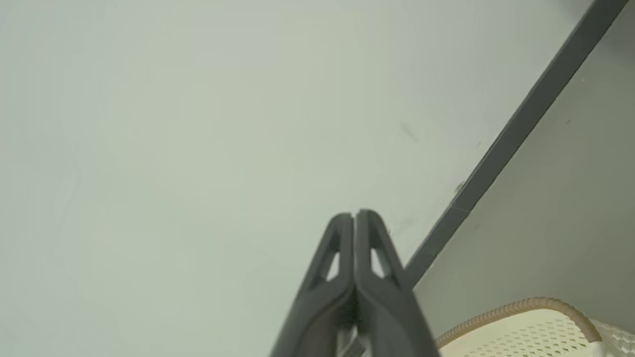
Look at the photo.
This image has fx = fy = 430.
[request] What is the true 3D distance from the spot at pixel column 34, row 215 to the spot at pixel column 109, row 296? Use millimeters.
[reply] 214 mm
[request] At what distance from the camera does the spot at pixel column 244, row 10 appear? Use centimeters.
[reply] 48.8 cm
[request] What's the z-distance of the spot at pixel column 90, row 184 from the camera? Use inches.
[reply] 23.3 in
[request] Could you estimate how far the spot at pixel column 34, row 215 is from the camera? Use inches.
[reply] 23.7 in
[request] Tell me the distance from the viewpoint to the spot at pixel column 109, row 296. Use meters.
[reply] 0.747 m
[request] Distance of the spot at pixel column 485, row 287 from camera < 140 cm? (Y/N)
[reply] Y
